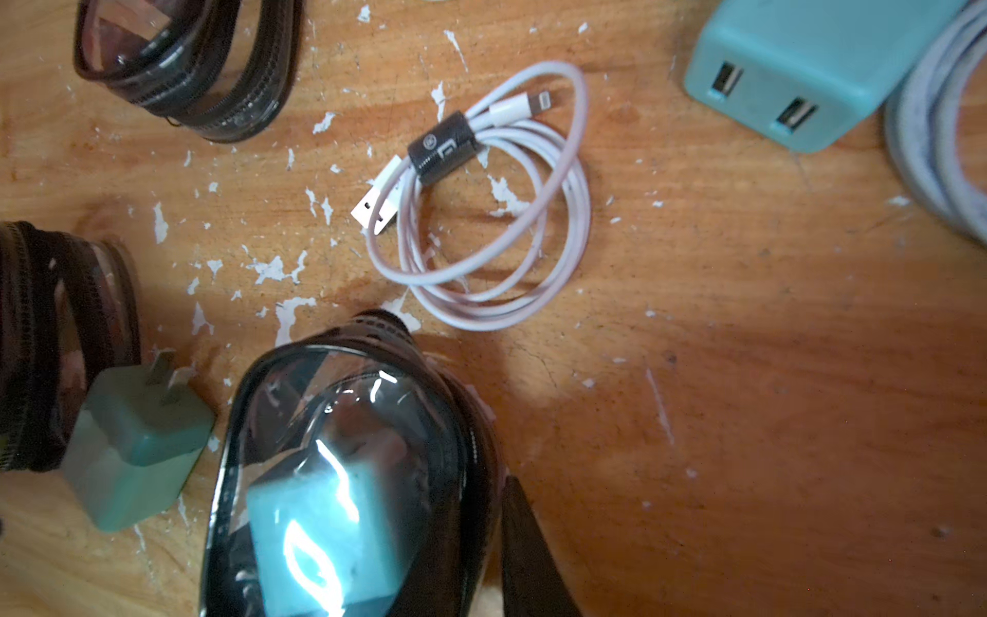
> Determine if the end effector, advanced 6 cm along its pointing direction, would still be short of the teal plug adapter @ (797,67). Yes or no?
No
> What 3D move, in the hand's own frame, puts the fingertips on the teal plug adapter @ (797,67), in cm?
6.9 to the right, 9.7 up, 2.8 forward
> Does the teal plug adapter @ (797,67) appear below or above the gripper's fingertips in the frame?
Above
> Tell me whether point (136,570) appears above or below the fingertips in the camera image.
Below
